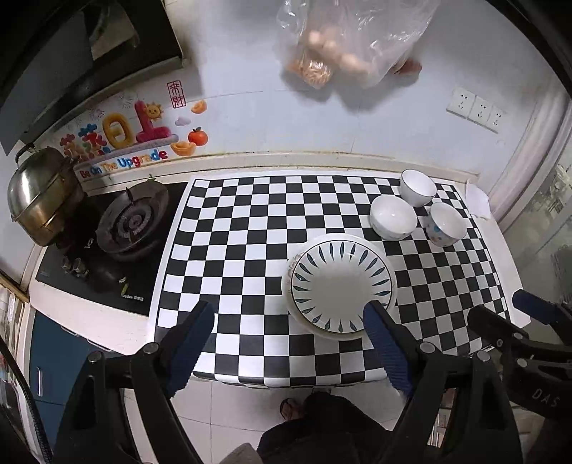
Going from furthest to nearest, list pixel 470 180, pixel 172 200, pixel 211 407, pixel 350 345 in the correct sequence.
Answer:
pixel 211 407
pixel 470 180
pixel 172 200
pixel 350 345

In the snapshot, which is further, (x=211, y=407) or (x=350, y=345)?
(x=211, y=407)

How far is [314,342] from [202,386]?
903 mm

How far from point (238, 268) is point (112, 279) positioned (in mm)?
321

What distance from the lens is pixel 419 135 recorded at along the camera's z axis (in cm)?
48.4

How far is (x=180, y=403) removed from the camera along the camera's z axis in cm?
80.6

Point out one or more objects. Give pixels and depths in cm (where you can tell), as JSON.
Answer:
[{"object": "steel pot", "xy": [37, 200]}, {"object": "checkered counter", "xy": [232, 249], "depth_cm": 44.6}, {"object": "gas stove", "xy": [132, 223], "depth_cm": 47.2}]

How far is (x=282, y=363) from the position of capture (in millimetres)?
322

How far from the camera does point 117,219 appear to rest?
1.551ft

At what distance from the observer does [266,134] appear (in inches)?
20.67

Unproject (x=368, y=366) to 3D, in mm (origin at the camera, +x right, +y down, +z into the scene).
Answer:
(137, 209, 311)

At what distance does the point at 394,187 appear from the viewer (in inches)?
21.65

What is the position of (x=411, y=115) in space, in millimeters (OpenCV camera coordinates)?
(323, -334, 437)

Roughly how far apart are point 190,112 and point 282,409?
1.184 metres

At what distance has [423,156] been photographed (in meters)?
0.544

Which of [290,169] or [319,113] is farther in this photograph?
[290,169]

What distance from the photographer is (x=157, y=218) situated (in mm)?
458

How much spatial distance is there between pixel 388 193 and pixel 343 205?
0.144m
